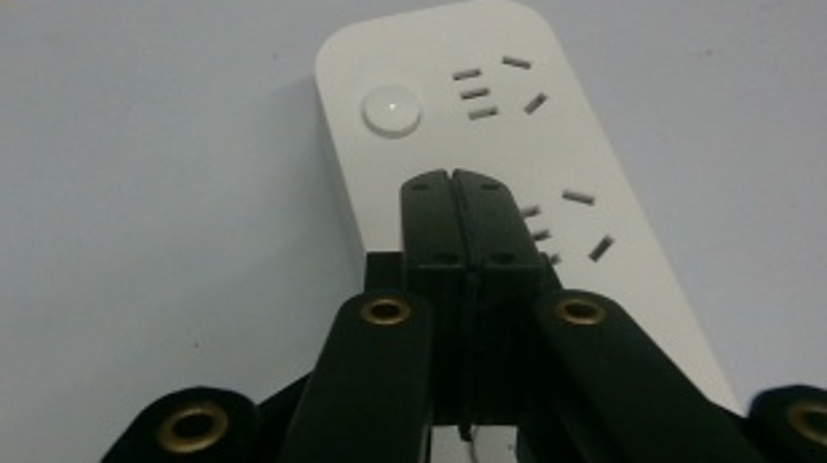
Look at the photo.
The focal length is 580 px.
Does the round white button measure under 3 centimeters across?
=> Yes.
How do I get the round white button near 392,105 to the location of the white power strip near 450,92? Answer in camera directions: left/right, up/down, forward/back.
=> Right: 1.5 centimeters; up: 0.5 centimeters; forward: 0.4 centimeters.
